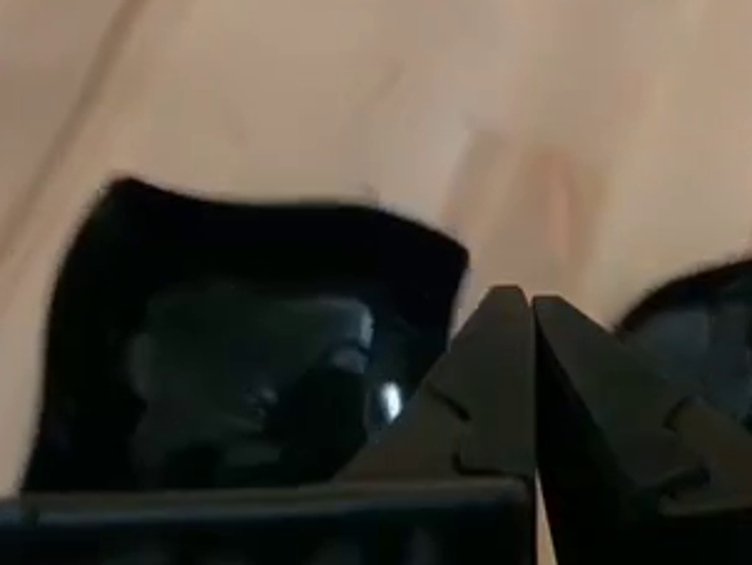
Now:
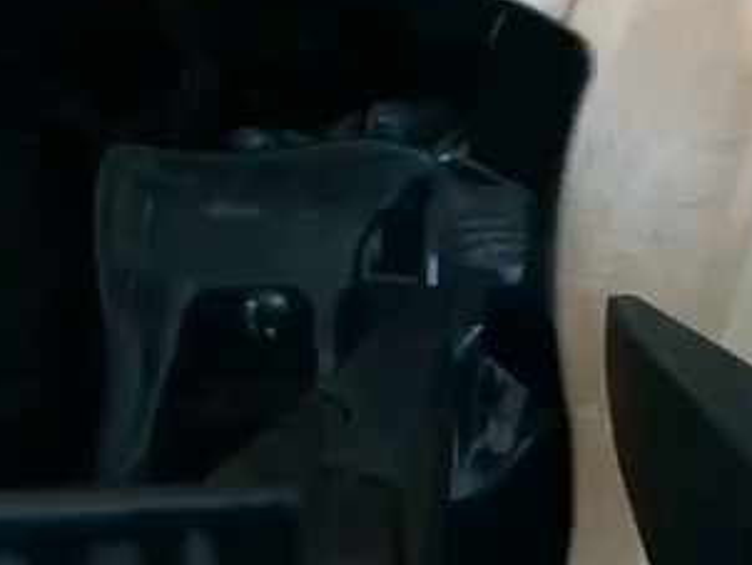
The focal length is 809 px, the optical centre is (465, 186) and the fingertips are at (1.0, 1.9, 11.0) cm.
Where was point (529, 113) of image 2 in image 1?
[427, 287]
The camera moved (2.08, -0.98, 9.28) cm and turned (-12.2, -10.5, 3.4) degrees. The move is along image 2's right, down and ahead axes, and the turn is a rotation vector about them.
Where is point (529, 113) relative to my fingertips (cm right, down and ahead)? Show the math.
Same point in image 1: (427, 287)
Lens distortion: small
Corrected for the turn = (427, 287) rotated by (12.2, 10.5, -3.4) degrees = (577, 111)
Disparity in x = 577 - 529 = 48 px
Pixels from centre = 577 - 465 = 112 px
Depth = (focal length * move right - pixels from centre * move ahead) / disparity = (809 * 2.08 - 112 * 9.28) / 48 = (1682.72 - 1039.36) / 48 = 643.36 / 48 = 13.4 cm
Right of the camera = (x - centre x) * depth / focal length = (529 - 465) * 13.4 / 809 = 1.1 cm
Down from the camera = (y - centre y) * depth / focal length = (113 - 186) * 13.4 / 809 = -1.2 cm
Offset = (right, down, depth) - fingertips = (1.1, -1.2, 13.4) - (1.0, 1.9, 11.0) = (0.1, -3.1, 2.4) cm
Between the fingers? no
